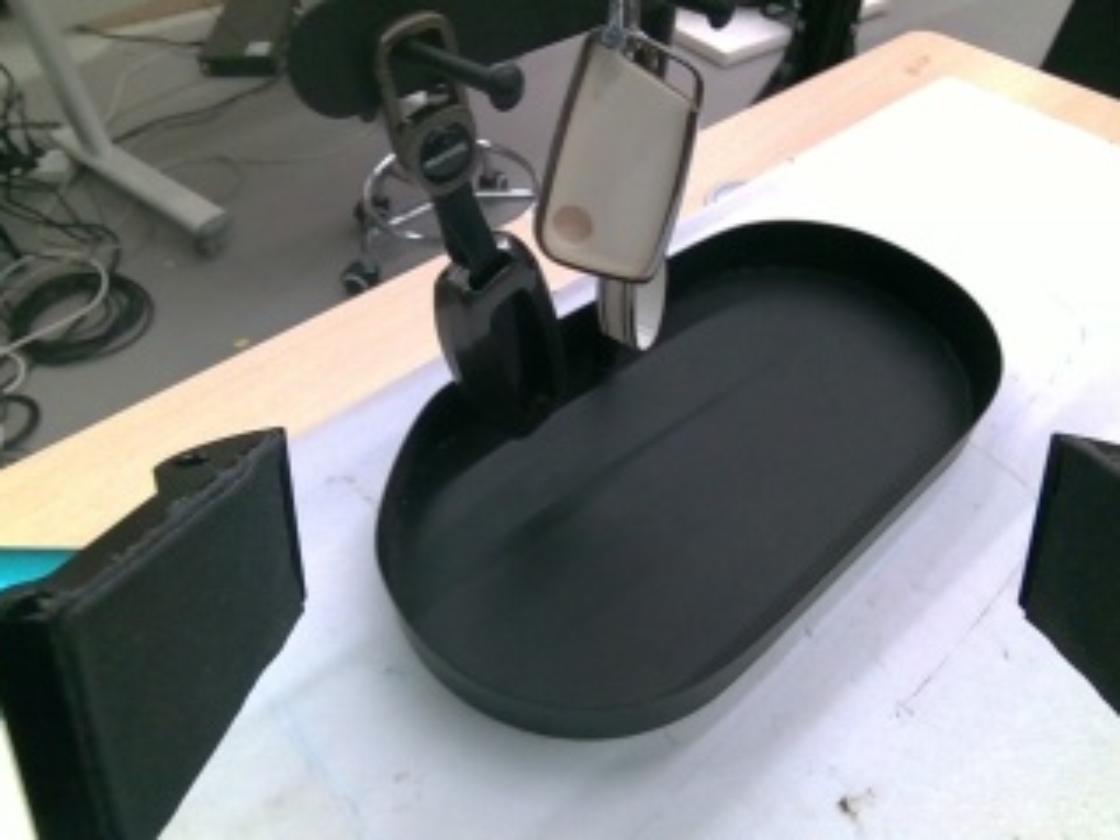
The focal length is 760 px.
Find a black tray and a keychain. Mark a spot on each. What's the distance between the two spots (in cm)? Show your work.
Black tray: at (607, 551), depth ≈ 29.2 cm
Keychain: at (631, 103), depth ≈ 21.1 cm
Difference in the image plane ≈ 13.8 cm
Depth difference = 29.2 - 21.1 = 8.1 cm
Distance = √(difference in the image plane² + depth difference²) = √(13.8² + 8.1²) = 16.0 cm
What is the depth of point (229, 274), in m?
1.366
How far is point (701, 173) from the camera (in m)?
0.502
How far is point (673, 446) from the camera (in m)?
0.327
